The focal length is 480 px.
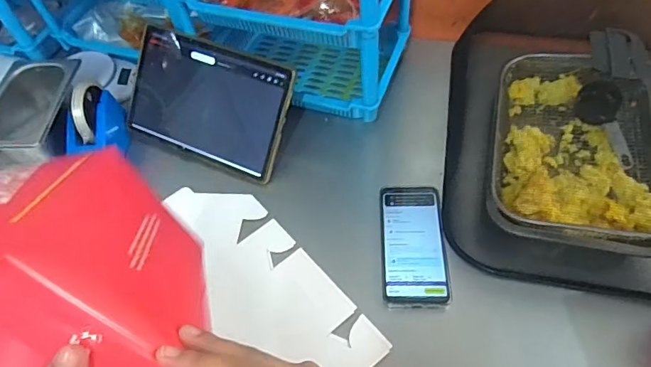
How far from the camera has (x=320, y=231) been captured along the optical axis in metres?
0.64

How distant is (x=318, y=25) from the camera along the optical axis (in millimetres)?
621

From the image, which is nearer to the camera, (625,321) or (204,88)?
(625,321)

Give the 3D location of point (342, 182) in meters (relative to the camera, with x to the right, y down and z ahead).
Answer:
(0.025, -0.002, 0.728)

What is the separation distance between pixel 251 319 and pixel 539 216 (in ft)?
1.18

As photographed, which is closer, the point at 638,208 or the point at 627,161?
the point at 638,208

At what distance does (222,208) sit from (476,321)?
358mm

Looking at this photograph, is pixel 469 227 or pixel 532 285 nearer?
pixel 532 285

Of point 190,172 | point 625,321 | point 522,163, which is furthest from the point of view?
point 190,172

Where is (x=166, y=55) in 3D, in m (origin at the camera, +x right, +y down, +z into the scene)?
(-0.240, -0.193, 0.723)

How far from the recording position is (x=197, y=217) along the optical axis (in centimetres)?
64.9

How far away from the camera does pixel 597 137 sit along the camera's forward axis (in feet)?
2.13

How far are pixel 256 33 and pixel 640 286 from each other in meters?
0.69

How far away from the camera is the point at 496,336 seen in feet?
1.76

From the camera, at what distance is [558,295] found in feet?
1.86

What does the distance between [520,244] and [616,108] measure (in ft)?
0.81

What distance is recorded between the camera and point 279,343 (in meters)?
0.55

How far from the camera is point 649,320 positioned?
20.79 inches

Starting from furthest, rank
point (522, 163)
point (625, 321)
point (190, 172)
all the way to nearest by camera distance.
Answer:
point (190, 172), point (522, 163), point (625, 321)

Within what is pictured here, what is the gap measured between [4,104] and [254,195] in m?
0.41

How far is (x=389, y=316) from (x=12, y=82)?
662 mm

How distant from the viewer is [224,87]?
699mm

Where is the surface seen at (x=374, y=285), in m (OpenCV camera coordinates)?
(0.060, 0.123, 0.579)
